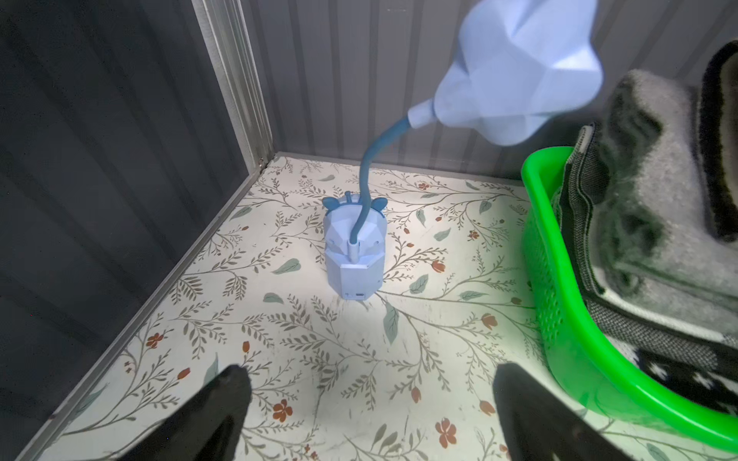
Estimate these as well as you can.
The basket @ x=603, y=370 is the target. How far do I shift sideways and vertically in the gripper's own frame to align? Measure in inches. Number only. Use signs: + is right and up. (+5.1, -1.6)
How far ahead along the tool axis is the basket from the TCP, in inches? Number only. 1.3
